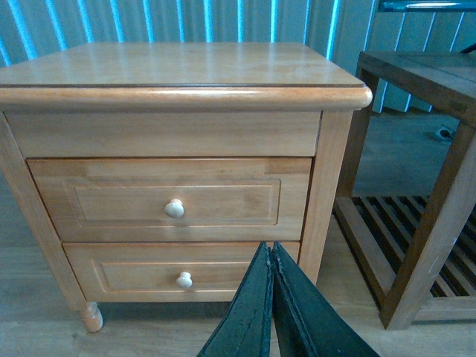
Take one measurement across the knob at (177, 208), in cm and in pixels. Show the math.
Real size ≈ 2.4 cm
Edge pixels: (165, 208), (184, 208)
Size in pixels = 184 - 165 = 19 px
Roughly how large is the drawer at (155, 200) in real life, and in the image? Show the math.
Real size ≈ 36.4 cm
Edge pixels: (44, 200), (306, 200)
Size in pixels = 306 - 44 = 262 px
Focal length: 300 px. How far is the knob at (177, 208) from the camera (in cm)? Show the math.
Depth = focal length × real size / size in pixels = 300 × 2.4 / 19 = 37.9 cm
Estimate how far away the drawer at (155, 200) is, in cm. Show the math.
Depth = focal length × real size / size in pixels = 300 × 36.4 / 262 = 41.7 cm
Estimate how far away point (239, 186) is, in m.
0.400
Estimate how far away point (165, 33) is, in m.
1.323
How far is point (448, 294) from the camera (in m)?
0.611
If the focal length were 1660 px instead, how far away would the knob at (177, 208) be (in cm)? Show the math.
Depth = focal length × real size / size in pixels = 1660 × 2.4 / 19 = 209.7 cm
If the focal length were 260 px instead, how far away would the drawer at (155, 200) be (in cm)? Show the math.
Depth = focal length × real size / size in pixels = 260 × 36.4 / 262 = 36.1 cm
